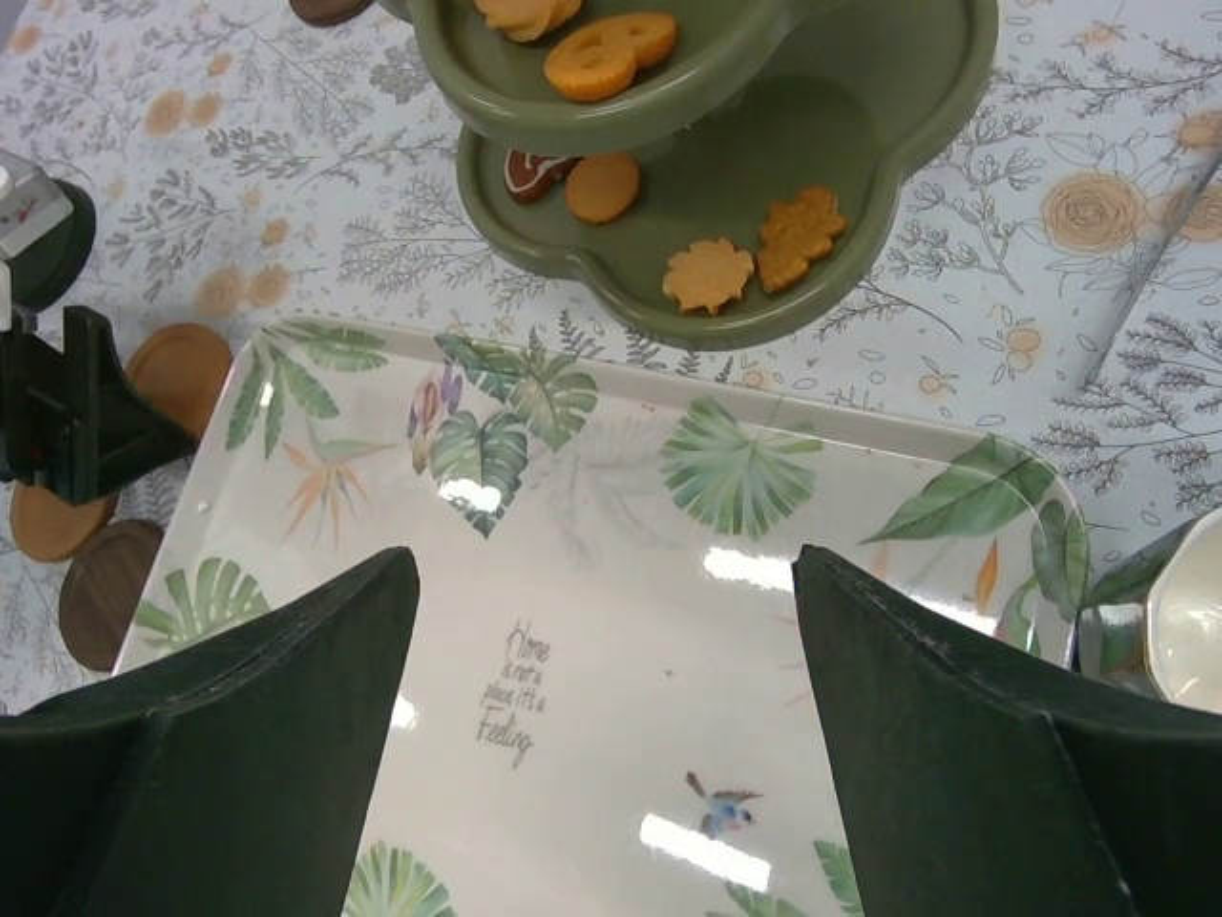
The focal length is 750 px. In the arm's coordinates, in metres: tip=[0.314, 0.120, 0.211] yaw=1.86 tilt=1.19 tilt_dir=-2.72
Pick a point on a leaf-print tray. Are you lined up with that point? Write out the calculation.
Leaf-print tray: at (604, 746)
Where the gripper would land if lowered straight down: (753, 635)
Error right in the picture: about -0.067 m
Error up in the picture: about -0.046 m
Picture right, in the arm's axes = (cos(yaw), sin(yaw)) = (cos(1.86), sin(1.86)) = (-0.285, 0.958)
Picture up, in the arm's axes = (-sin(yaw), cos(yaw)) = (-0.958, -0.285)
Move = error right * picture right + error up * picture up = -0.067 * (-0.285, 0.958) + (-0.046) * (-0.958, -0.285) = (0.063, -0.051) m
Target = tip + move = (0.314, 0.120) + (0.063, -0.051) = (0.377, 0.069) m
Length of the move = sqrt(0.063^2 + (-0.051)^2) = 0.081 m
Lined up (within 0.02 m)? 0.081 >= 0.02, so no
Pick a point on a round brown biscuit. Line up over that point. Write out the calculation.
Round brown biscuit: at (604, 182)
Where the gripper would land if lowered straight down: (753, 635)
Error right in the picture: about -0.063 m
Error up in the picture: about 0.236 m
Picture right, in the arm's axes = (cos(yaw), sin(yaw)) = (cos(1.86), sin(1.86)) = (-0.285, 0.958)
Picture up, in the arm's axes = (-sin(yaw), cos(yaw)) = (-0.958, -0.285)
Move = error right * picture right + error up * picture up = -0.063 * (-0.285, 0.958) + 0.236 * (-0.958, -0.285) = (-0.208, -0.128) m
Target = tip + move = (0.314, 0.120) + (-0.208, -0.128) = (0.106, -0.008) m
Length of the move = sqrt((-0.208)^2 + (-0.128)^2) = 0.244 m
Already lined up (within 0.02 m)? 0.244 >= 0.02, so no
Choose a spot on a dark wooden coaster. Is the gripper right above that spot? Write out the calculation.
Dark wooden coaster: at (104, 583)
Where the gripper would land if lowered straight down: (753, 635)
Error right in the picture: about -0.386 m
Error up in the picture: about 0.040 m
Picture right, in the arm's axes = (cos(yaw), sin(yaw)) = (cos(1.86), sin(1.86)) = (-0.285, 0.958)
Picture up, in the arm's axes = (-sin(yaw), cos(yaw)) = (-0.958, -0.285)
Move = error right * picture right + error up * picture up = -0.386 * (-0.285, 0.958) + 0.040 * (-0.958, -0.285) = (0.072, -0.381) m
Target = tip + move = (0.314, 0.120) + (0.072, -0.381) = (0.386, -0.261) m
Length of the move = sqrt(0.072^2 + (-0.381)^2) = 0.388 m
Lined up (within 0.02 m)? 0.388 >= 0.02, so no
